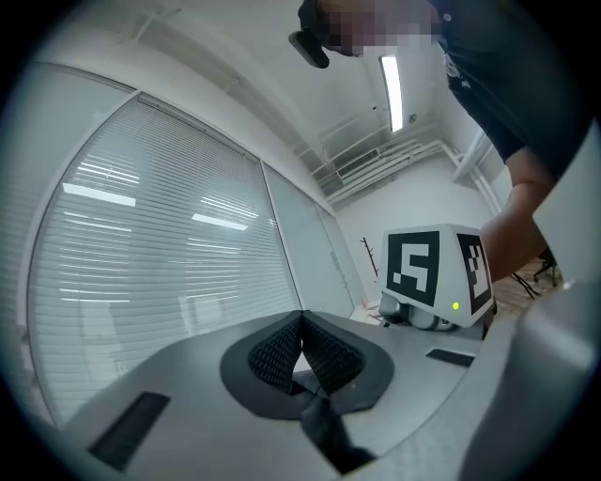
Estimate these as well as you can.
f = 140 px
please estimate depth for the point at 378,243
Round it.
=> 2.63 metres.
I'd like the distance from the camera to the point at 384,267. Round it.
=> 0.12 metres.
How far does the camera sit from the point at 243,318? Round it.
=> 0.51 metres.
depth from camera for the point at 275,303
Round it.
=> 0.69 metres.
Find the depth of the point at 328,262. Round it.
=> 1.52 metres.
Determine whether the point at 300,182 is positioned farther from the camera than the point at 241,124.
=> Yes.
